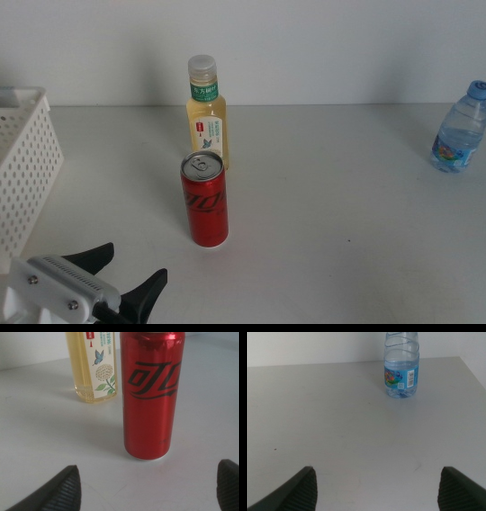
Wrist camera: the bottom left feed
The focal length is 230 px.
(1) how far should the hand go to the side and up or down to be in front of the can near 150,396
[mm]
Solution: Right by 4 mm, then up by 20 mm
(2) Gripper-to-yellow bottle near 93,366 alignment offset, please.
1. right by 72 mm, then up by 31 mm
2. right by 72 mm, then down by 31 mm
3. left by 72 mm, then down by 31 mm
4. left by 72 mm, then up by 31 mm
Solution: 4
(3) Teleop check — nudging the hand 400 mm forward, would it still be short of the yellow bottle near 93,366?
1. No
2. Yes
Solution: 1
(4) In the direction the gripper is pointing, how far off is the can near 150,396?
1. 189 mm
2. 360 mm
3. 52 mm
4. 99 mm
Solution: 4
